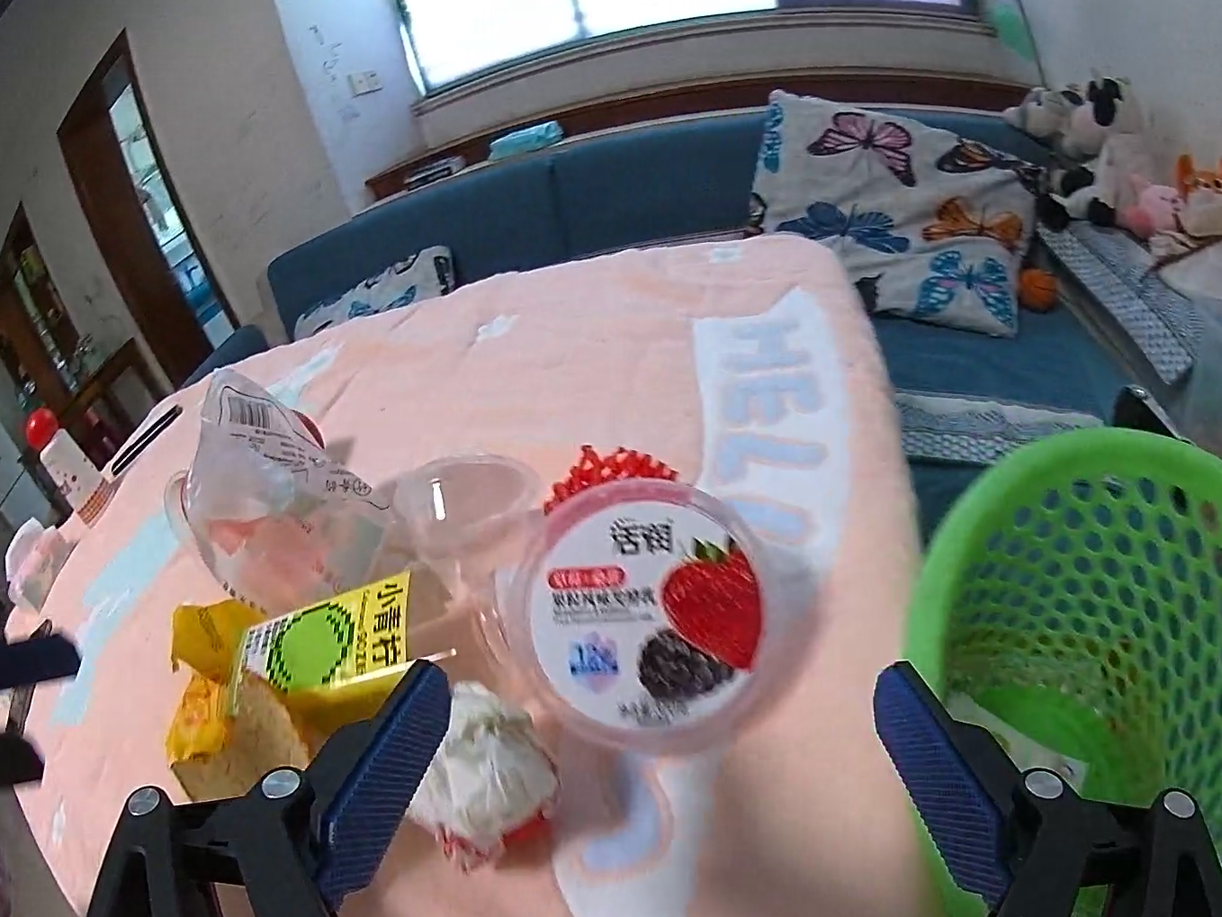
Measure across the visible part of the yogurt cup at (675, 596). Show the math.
Physical size: about 8.2 cm
Opposite edges: (549, 700), (752, 533)
Size in the image = sqrt((752 - 549)^2 + (700 - 533)^2) = 263 px
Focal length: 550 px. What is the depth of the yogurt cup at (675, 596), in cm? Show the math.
Depth = focal length * physical size / size in the image = 550 * 8.2 / 263 = 17.1 cm
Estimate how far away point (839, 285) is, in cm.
38.7
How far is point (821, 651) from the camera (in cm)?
19.4
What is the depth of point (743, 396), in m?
0.311
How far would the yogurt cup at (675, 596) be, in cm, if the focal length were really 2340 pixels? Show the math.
Depth = focal length * physical size / size in the image = 2340 * 8.2 / 263 = 73.0 cm
